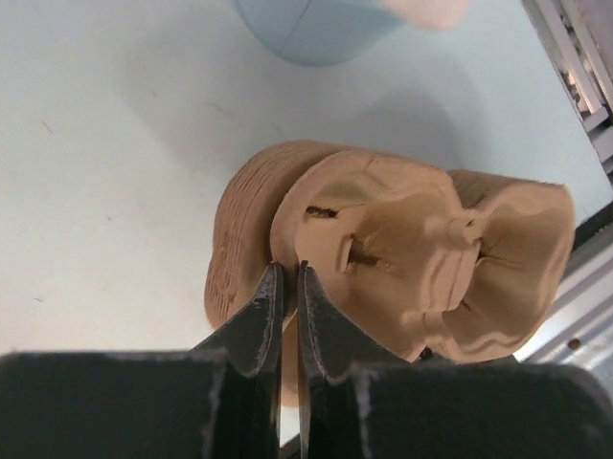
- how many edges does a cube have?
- twelve edges
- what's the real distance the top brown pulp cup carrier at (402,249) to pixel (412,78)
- 14.0 cm.
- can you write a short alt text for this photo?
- a black gripper reaches for brown molded pulp cup carriers on a white surface.
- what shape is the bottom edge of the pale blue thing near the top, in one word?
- curved
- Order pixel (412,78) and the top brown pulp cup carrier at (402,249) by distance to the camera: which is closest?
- The top brown pulp cup carrier at (402,249).
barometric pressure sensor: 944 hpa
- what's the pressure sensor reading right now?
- the pressure sensor reads 944 hpa.
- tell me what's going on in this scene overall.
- a black two-fingered gripper is right up against some brown molded carriers on a plain white surface. a pale blue object is partly visible at the top, and there are some metallic-looking bars off to the right.
